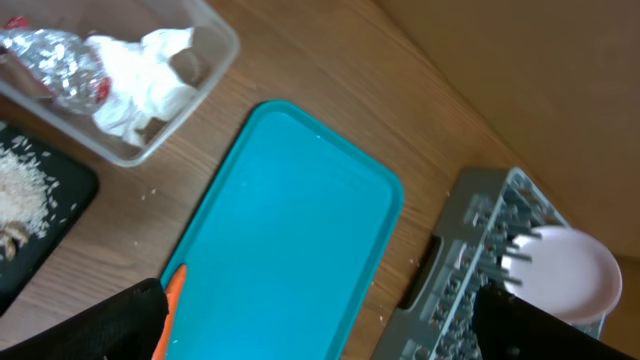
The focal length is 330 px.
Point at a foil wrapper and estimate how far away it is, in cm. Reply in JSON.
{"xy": [63, 63], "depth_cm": 33.4}
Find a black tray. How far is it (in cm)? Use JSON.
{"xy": [76, 191], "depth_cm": 36.1}
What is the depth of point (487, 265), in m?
0.657
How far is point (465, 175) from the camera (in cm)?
65.1
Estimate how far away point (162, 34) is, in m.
0.387
